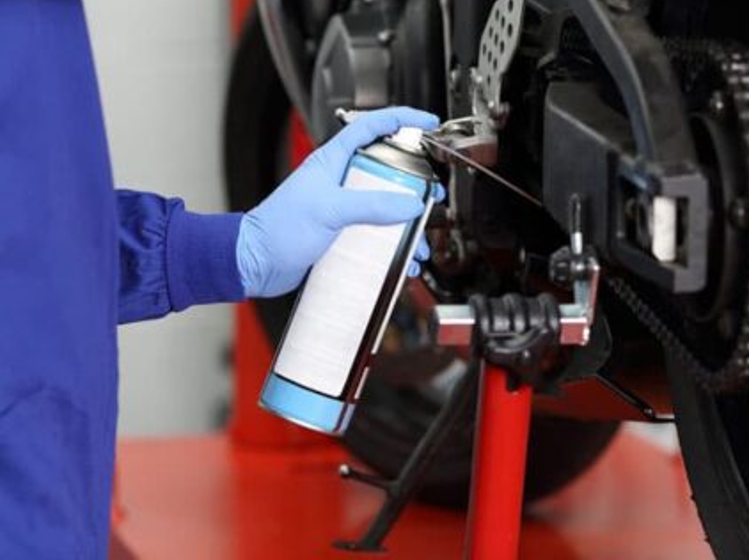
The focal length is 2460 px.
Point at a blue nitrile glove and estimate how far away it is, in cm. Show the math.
Pixel: (322, 208)
Edges: (240, 279), (428, 114)
Apparent span = √((428 − 240)² + (279 − 114)²) = 250 px
True span ≈ 18.5 cm
Distance = focal length × true span / apparent span = 2460 × 18.5 / 250 = 182.0 cm
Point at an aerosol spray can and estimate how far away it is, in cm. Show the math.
Pixel: (348, 295)
Edges: (299, 422), (416, 132)
Apparent span = √((416 − 299)² + (422 − 132)²) = 313 px
True span ≈ 23.1 cm
Distance = focal length × true span / apparent span = 2460 × 23.1 / 313 = 181.6 cm
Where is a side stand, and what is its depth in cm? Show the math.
Pixel: (410, 466)
Edges: (352, 550), (478, 371)
Apparent span = √((478 − 352)² + (550 − 371)²) = 219 px
True span ≈ 19.9 cm
Distance = focal length × true span / apparent span = 2460 × 19.9 / 219 = 223.5 cm
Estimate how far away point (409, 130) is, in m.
1.834
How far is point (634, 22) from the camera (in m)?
1.650
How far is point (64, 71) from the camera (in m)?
1.703
